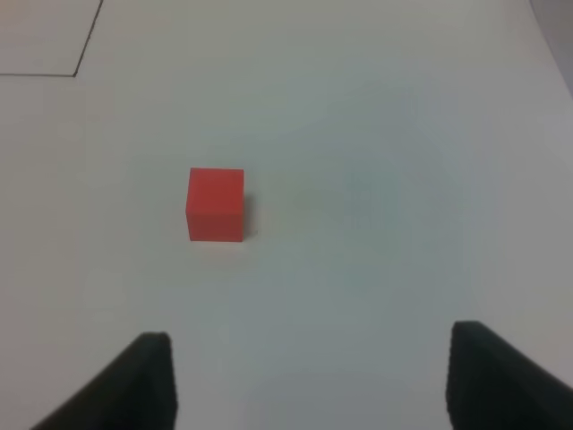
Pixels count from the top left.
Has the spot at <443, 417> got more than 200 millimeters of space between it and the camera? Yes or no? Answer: yes
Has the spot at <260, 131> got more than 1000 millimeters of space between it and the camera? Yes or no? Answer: no
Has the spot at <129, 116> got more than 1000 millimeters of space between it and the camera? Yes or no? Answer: no
